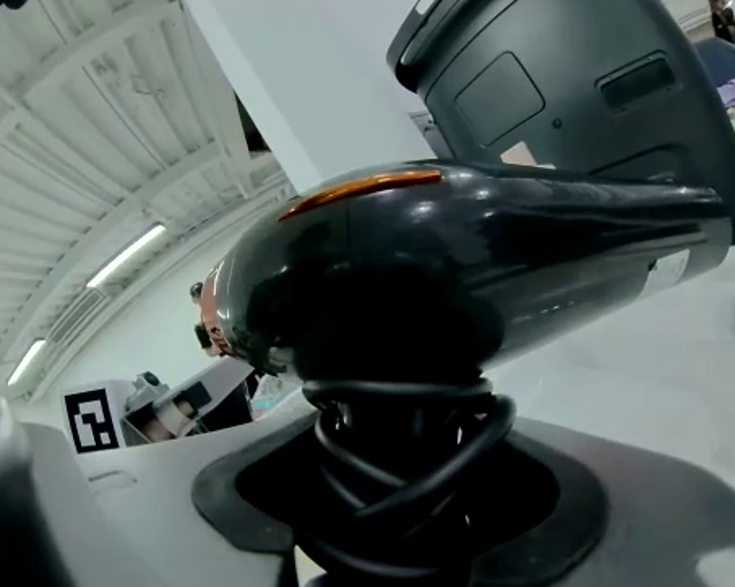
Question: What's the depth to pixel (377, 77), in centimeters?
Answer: 42.8

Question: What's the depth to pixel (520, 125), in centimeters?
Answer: 33.4

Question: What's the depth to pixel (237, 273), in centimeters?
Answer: 8.4

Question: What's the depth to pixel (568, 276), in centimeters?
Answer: 6.2

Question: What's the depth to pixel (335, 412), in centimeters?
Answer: 9.0

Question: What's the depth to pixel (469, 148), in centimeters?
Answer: 44.9

